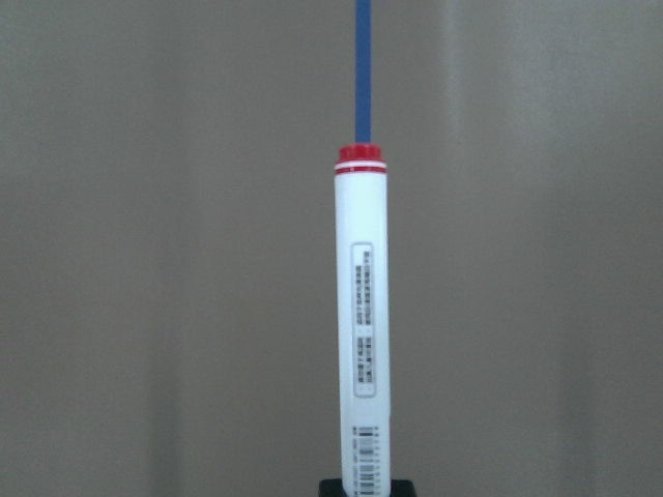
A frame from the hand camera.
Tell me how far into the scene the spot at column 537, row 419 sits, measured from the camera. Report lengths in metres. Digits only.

0.327

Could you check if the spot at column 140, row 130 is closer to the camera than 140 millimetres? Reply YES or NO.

NO

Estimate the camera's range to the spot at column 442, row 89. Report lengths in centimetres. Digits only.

33.6

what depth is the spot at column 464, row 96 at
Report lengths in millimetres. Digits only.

336

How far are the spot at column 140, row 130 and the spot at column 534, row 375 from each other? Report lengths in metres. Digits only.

0.315

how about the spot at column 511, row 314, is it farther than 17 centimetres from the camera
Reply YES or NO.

YES

